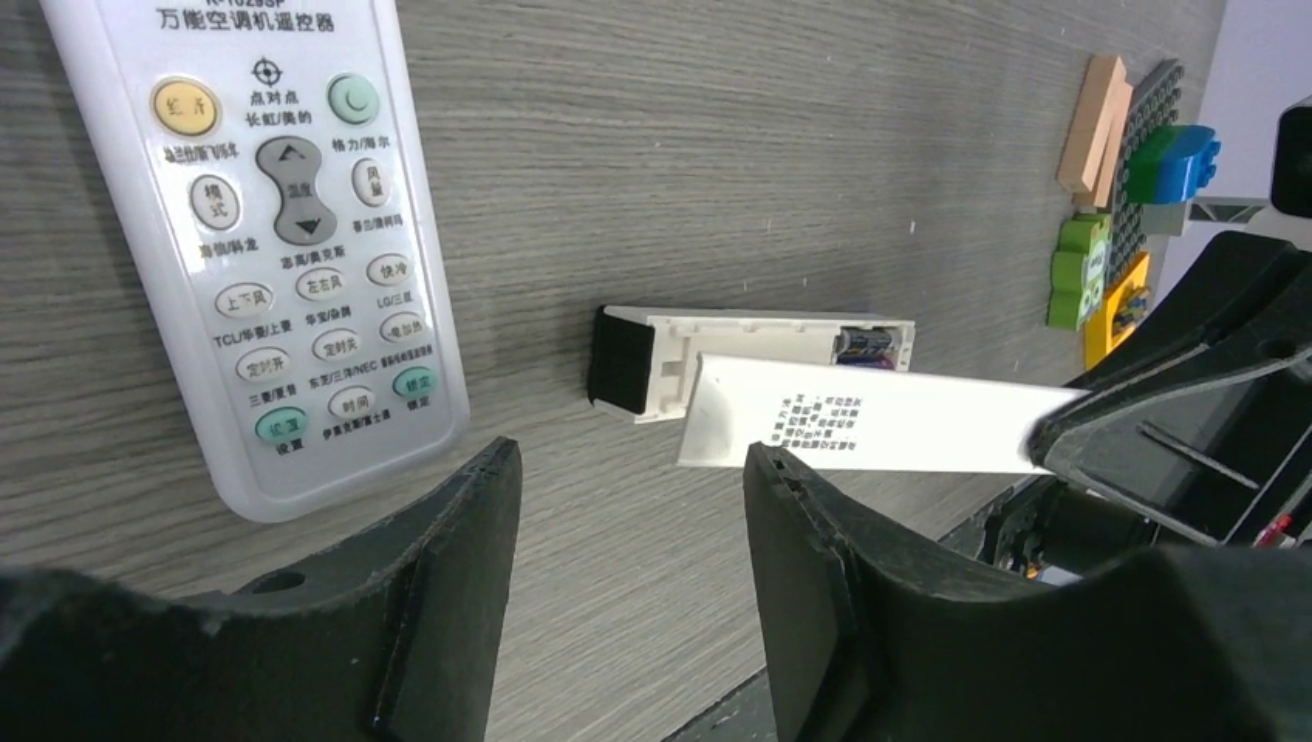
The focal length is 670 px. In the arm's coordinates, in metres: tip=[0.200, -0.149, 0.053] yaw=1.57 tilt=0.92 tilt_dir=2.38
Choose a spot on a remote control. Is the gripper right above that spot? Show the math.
Remote control: pixel (243, 93)
Where the gripper would land: (531, 408)
Gap right in the image ≈ -0.064 m
Gap up in the image ≈ 0.072 m
Image right, in the arm's axes = (cos(yaw), sin(yaw)) = (cos(1.57), sin(1.57)) = (0.001, 1.000)
Image up, in the arm's axes = (-sin(yaw), cos(yaw)) = (-1.000, 0.001)
Move = gap right * image right + gap up * image up = -0.064 * (0.001, 1.000) + 0.072 * (-1.000, 0.001) = (-0.072, -0.064) m
New position = tip + move = (0.200, -0.149) + (-0.072, -0.064) = (0.128, -0.213) m
Distance to move = sqrt((-0.072)^2 + (-0.064)^2) = 0.096 m
Lined up (within 0.02 m)? 0.096 >= 0.02, so no
